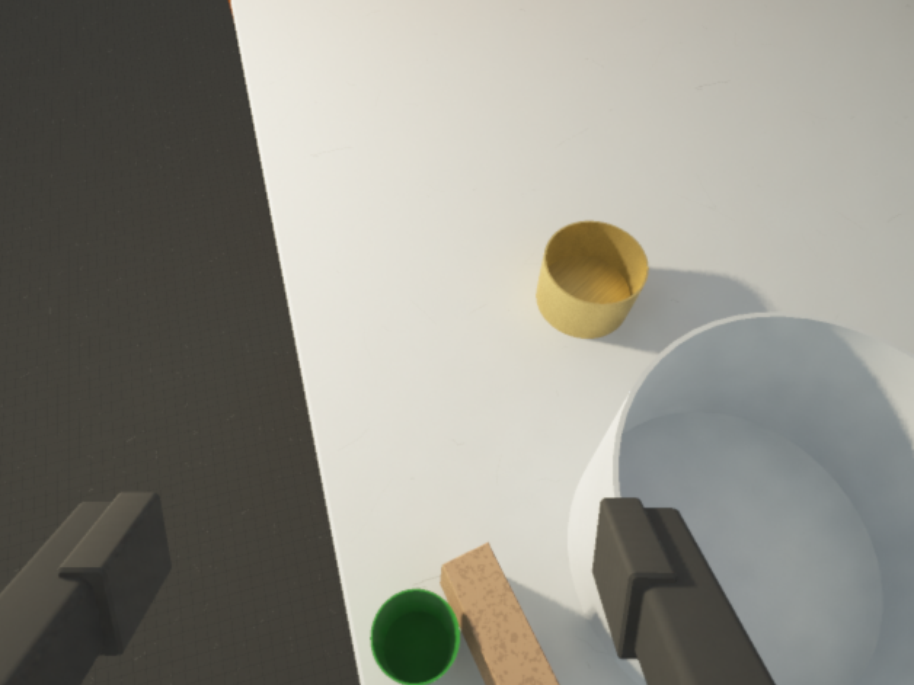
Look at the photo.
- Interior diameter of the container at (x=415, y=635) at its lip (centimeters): 3.9
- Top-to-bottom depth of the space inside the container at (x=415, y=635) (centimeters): 5.8
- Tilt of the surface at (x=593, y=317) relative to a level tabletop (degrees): 88
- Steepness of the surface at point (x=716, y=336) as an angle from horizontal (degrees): 89
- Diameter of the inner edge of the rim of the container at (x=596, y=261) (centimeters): 6.5
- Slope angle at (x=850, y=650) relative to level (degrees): 0
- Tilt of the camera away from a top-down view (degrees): 30
